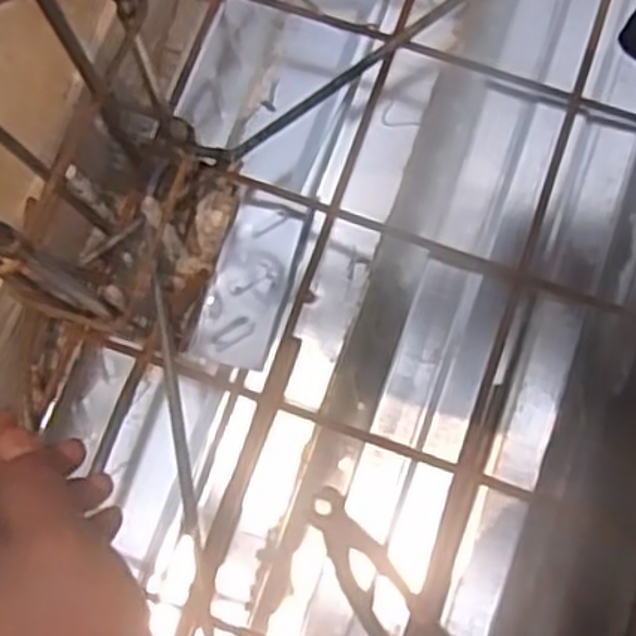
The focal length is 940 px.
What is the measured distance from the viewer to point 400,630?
65.5 centimetres

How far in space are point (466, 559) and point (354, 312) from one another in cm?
20.5

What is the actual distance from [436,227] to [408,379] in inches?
4.66

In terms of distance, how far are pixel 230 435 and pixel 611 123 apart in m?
0.382

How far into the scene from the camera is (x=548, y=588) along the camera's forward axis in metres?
0.699

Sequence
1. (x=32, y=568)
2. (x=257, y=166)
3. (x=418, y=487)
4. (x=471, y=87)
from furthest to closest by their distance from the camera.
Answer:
(x=257, y=166)
(x=471, y=87)
(x=418, y=487)
(x=32, y=568)

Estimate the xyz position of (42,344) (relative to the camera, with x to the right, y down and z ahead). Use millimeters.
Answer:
(-218, 19, 750)

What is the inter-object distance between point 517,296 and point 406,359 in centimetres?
9.6

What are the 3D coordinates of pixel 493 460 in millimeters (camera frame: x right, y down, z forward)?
(126, 101, 687)

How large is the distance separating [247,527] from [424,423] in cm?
15.5

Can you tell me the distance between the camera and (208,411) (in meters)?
0.751

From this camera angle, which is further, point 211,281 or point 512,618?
point 211,281

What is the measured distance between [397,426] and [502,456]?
78 millimetres

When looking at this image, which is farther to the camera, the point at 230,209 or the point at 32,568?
the point at 230,209

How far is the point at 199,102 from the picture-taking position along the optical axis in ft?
2.502

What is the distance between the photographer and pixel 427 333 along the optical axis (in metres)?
0.713

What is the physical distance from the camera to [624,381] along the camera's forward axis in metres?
0.728

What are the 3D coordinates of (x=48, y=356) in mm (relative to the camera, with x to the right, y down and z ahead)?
(-213, 29, 750)

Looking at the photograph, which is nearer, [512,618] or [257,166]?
[512,618]

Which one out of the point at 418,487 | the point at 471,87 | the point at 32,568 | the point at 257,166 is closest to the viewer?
the point at 32,568

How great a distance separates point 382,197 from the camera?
0.765 meters

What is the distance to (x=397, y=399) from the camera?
705 millimetres

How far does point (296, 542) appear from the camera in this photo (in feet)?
2.391
